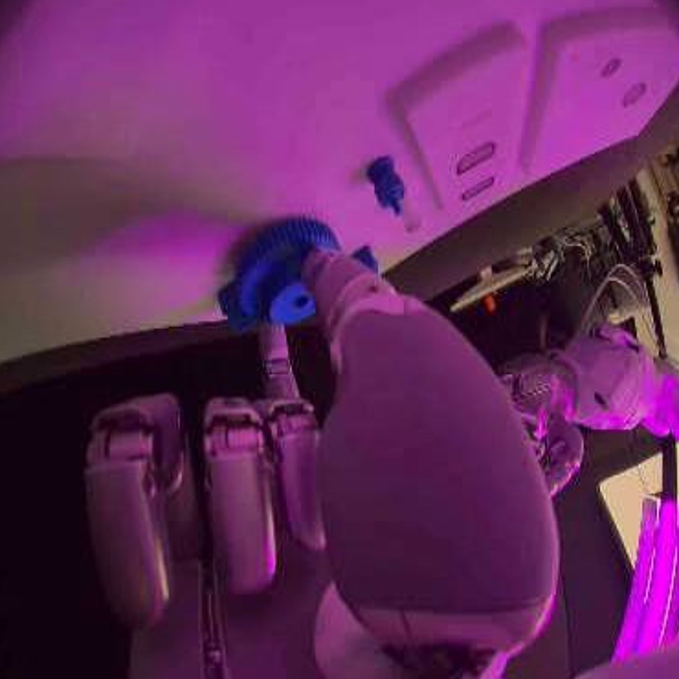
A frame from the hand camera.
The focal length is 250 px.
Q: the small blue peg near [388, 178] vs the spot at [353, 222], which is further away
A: The spot at [353, 222]
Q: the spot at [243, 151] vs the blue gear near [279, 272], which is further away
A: The blue gear near [279, 272]
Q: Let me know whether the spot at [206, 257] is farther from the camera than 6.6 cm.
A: Yes
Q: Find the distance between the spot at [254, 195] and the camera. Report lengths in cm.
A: 8.9 cm
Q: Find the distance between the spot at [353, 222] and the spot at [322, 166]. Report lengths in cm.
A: 5.3 cm
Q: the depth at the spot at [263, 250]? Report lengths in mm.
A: 110 mm
